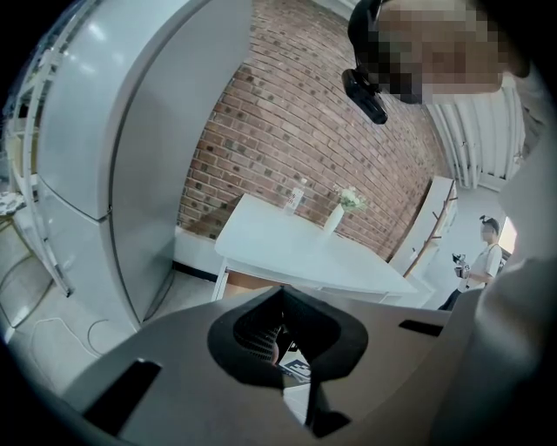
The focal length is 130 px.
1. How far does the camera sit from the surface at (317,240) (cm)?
It's roughly 58.2 cm from the lens.
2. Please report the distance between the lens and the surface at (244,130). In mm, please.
Somewhere near 618 mm.
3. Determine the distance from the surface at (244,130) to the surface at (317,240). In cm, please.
69.1 cm
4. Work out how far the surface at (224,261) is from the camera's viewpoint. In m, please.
That's 0.304 m.
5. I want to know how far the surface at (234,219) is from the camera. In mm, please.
It's about 371 mm away.
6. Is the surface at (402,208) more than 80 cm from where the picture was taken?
Yep
